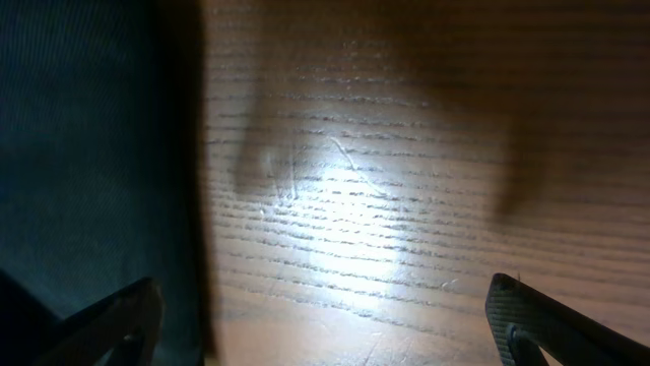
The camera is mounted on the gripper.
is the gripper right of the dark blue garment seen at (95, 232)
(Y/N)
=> Y
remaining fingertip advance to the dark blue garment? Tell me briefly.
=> Estimated 1.5 in.
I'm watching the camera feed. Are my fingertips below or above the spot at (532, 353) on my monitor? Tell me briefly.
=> The fingertips appear above the spot at (532, 353) in the image.
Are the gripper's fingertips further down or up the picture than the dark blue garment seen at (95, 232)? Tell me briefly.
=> The gripper's fingertips are further down in the picture.
